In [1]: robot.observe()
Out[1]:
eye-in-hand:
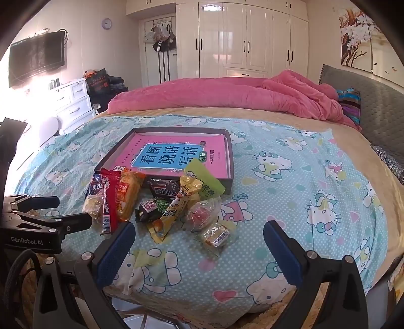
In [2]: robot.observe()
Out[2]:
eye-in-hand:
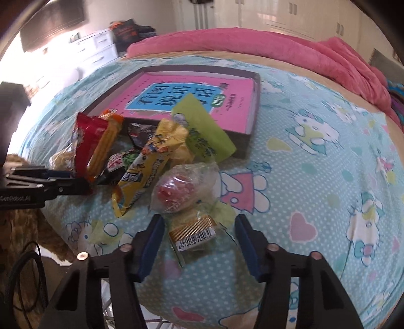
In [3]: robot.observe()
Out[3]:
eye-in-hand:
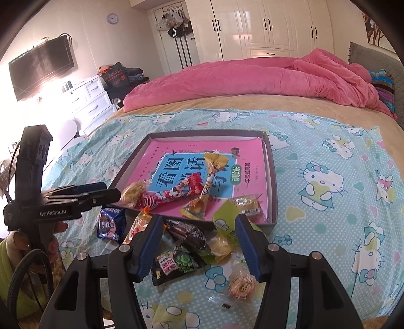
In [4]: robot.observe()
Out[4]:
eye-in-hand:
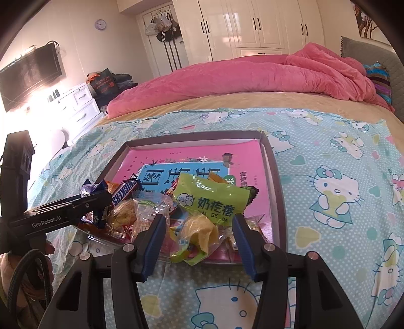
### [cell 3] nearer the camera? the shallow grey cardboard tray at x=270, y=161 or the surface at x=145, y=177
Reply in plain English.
Should be the shallow grey cardboard tray at x=270, y=161.

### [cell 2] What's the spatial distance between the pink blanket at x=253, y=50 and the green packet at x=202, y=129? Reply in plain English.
About 60.3 centimetres apart.

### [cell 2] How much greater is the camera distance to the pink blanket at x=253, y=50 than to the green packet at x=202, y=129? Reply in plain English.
Around 30.6 centimetres deeper.

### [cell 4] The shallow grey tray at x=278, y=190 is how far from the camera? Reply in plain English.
Its depth is about 17.4 centimetres.

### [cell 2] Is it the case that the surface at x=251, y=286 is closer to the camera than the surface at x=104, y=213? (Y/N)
Y

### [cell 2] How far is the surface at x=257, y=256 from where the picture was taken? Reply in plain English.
About 7.2 centimetres.

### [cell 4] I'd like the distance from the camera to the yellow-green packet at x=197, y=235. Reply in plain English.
About 13.0 centimetres.

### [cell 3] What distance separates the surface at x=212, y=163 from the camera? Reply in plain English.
Roughly 24.1 centimetres.

